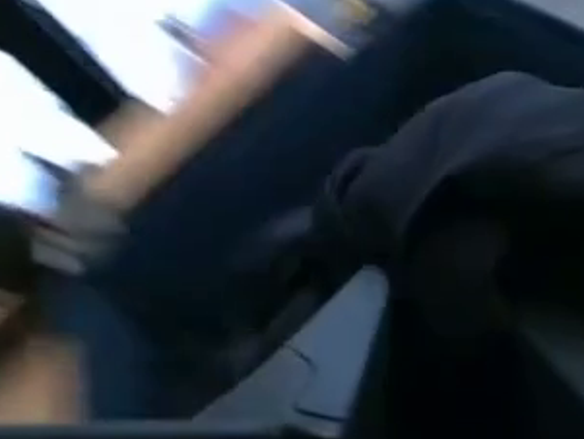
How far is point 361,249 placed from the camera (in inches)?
4.57

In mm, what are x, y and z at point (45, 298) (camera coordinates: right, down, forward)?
(-234, 75, 643)

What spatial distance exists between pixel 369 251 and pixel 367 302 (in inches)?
1.01

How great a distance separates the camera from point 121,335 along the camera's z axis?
1.147ft

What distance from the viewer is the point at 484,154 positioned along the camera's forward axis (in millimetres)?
101

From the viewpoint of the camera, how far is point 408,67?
349 millimetres

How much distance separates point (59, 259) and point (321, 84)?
38.9 centimetres

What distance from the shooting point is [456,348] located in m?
0.098

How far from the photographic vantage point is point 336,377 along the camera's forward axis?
2.65 inches

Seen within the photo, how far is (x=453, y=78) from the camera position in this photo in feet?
1.163

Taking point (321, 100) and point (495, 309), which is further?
point (321, 100)

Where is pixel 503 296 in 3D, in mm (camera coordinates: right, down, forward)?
(31, 11, 89)

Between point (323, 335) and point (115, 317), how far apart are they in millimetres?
299

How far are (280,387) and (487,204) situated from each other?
0.050m

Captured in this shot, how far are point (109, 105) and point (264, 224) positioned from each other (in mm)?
631

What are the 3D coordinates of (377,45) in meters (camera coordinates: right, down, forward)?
(0.048, -0.096, 0.341)

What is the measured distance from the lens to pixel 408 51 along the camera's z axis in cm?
34.5

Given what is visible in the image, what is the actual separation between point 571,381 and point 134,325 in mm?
319

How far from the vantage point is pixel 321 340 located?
0.077 m
